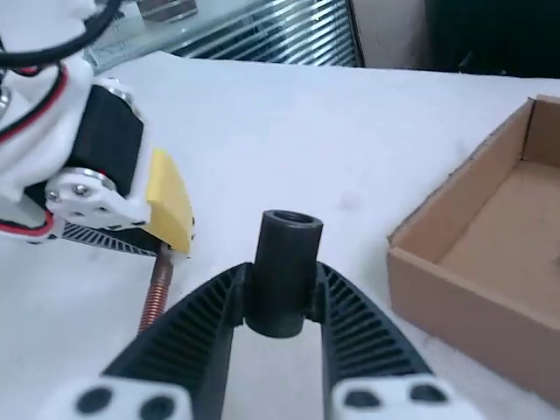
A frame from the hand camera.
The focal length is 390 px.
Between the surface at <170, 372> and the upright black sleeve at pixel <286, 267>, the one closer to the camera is the surface at <170, 372>.
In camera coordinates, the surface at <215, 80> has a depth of 50 cm.
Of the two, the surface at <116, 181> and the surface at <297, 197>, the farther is the surface at <297, 197>.
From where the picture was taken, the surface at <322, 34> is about 93 cm away.
